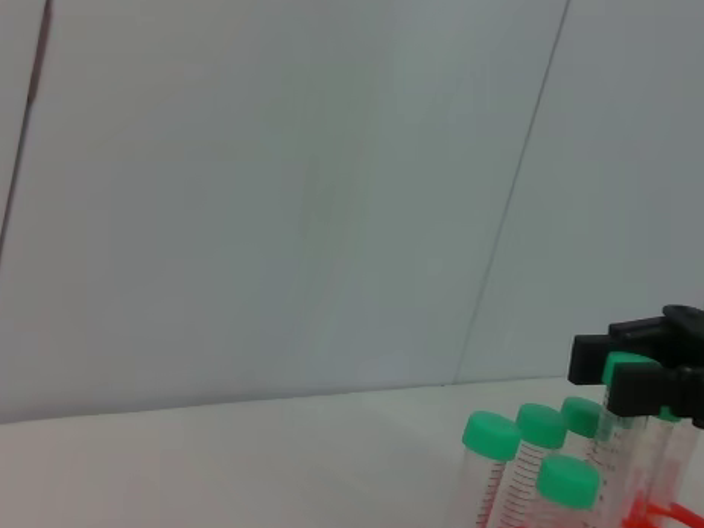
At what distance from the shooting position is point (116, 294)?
21.43 inches

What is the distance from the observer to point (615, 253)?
0.841 metres

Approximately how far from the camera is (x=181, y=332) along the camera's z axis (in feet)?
1.906

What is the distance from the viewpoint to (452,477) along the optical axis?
0.592 meters

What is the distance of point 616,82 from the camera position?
75.4 cm

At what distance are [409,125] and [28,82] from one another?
0.852 ft

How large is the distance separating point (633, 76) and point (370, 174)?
277 mm

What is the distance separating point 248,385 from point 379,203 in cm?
15.4

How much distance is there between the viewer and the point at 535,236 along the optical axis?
2.500 feet

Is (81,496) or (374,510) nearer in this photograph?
(81,496)

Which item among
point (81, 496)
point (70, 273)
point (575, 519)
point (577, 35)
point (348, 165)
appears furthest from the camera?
point (577, 35)

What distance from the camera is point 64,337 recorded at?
53.5cm

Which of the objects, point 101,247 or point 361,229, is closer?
point 101,247

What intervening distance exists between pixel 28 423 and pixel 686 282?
66.7 cm

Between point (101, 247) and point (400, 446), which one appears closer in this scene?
point (101, 247)

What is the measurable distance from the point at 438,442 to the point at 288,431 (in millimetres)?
111

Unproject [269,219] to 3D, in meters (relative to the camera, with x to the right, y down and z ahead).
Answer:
(-0.052, -0.028, 0.591)

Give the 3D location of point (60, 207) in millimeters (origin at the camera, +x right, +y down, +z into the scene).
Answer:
(-158, -31, 505)

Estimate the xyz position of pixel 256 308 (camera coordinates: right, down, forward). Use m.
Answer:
(-0.063, 0.029, 0.610)

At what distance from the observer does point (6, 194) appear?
48.6cm

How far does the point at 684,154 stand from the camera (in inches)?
33.60

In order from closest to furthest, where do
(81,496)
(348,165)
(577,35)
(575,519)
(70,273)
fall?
(575,519)
(81,496)
(70,273)
(348,165)
(577,35)

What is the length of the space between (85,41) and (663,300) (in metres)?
0.645
